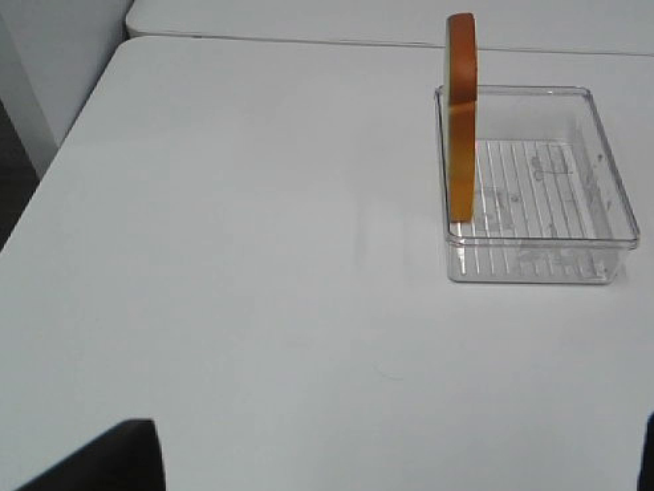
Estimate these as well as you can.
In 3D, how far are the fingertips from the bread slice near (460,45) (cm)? 39.0
